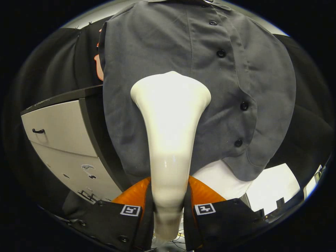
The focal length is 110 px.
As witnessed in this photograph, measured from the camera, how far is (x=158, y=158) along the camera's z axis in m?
0.110

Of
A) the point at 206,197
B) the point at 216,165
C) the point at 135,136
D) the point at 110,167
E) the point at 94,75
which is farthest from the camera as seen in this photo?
the point at 94,75

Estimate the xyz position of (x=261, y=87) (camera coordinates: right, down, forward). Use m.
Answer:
(0.172, -0.086, 0.148)

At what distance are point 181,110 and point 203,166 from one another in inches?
5.70

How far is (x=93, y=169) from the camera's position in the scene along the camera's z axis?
0.253 meters

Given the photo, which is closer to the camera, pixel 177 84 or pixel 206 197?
pixel 206 197

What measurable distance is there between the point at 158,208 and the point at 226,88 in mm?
200

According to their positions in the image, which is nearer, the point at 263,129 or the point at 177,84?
the point at 177,84

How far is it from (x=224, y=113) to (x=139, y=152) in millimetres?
160

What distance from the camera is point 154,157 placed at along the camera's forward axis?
11.3 cm

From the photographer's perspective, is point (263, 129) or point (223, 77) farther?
point (263, 129)

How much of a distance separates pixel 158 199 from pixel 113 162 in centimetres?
22.6

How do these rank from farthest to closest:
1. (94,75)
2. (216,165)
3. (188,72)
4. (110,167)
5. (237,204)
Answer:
1. (94,75)
2. (110,167)
3. (216,165)
4. (188,72)
5. (237,204)

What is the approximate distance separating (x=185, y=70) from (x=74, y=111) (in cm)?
21.4

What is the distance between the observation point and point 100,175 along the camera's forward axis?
0.884 ft

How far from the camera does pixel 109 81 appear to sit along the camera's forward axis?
5.78 inches

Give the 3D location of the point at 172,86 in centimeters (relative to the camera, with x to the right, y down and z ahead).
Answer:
(0.6, -5.4, 13.0)

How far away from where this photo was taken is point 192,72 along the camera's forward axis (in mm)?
155

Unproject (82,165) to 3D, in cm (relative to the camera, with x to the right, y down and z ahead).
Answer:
(-25.5, 13.0, 25.0)

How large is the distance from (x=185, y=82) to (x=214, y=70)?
0.203 ft

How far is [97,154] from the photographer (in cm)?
21.9

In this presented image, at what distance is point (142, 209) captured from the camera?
62mm

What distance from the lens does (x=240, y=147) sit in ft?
0.591
